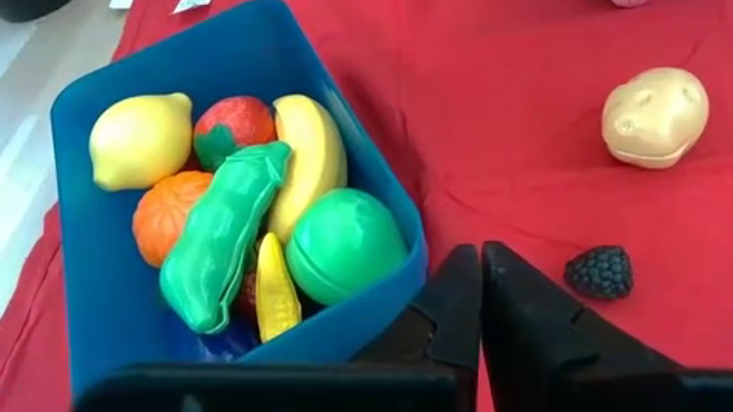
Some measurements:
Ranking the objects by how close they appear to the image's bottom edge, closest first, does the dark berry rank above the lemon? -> yes
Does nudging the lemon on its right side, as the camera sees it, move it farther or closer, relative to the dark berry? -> farther
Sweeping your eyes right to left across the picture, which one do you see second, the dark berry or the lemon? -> the lemon
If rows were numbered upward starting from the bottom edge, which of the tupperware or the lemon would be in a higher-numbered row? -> the lemon
